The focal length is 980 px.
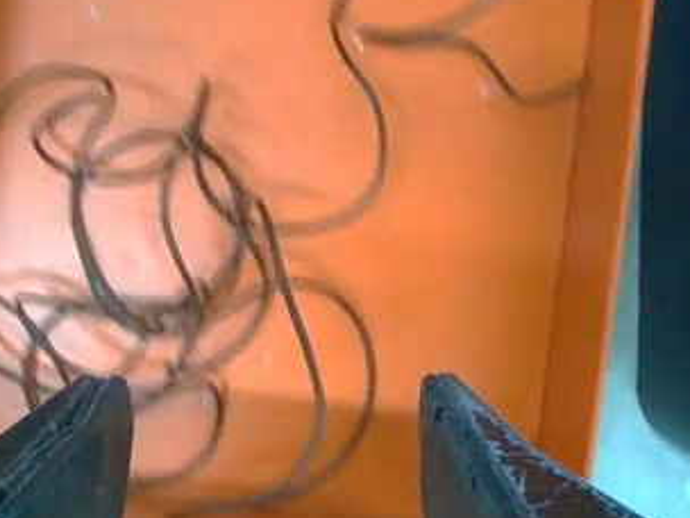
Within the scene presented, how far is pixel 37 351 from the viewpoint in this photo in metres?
0.284

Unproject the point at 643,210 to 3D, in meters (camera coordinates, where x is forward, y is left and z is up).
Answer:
(0.294, -0.089, 0.015)

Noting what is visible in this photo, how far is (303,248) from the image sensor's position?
11.35 inches

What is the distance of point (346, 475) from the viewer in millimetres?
291

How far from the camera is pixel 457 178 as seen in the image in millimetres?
290

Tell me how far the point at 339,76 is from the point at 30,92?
0.090 metres

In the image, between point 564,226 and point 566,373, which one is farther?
point 564,226

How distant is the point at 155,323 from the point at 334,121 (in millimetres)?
79

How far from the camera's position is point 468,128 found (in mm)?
290

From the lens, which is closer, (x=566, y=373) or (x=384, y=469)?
(x=566, y=373)

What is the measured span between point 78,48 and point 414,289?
0.121 m

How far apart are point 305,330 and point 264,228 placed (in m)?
0.032

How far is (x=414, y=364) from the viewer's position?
29.2cm

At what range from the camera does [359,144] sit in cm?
28.8

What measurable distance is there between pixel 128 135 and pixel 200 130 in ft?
0.070

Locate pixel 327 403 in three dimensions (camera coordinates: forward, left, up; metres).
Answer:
(0.290, 0.005, -0.042)

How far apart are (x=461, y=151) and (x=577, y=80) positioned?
0.041m

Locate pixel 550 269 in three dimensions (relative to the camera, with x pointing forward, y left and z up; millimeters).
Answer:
(293, -61, -3)

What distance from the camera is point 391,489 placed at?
0.293 m

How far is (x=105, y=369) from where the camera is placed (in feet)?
0.938

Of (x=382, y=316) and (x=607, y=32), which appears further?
(x=382, y=316)
